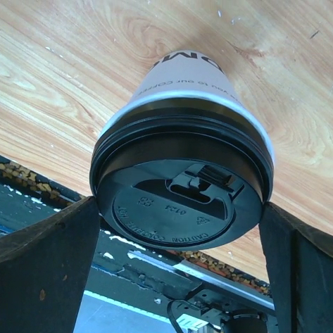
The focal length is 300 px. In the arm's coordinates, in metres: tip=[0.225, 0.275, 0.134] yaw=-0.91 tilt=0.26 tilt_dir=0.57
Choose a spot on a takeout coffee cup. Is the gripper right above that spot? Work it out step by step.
Takeout coffee cup: pixel (180, 182)
Spot straight below the gripper: (178, 203)
Offset right in the picture: about 0.002 m
Offset up in the picture: about 0.022 m
Picture right, in the arm's axes = (cos(yaw), sin(yaw)) = (cos(-0.91), sin(-0.91)) = (0.614, -0.790)
Picture up, in the arm's axes = (-sin(yaw), cos(yaw)) = (0.790, 0.614)
Move = offset right * picture right + offset up * picture up = 0.002 * (0.614, -0.790) + 0.022 * (0.790, 0.614) = (0.019, 0.012) m
Target = tip + move = (0.225, 0.275) + (0.019, 0.012) = (0.244, 0.287) m
Distance to move = sqrt(0.019^2 + 0.012^2) = 0.022 m
Lined up (within 0.02 m)? 0.022 >= 0.02, so no
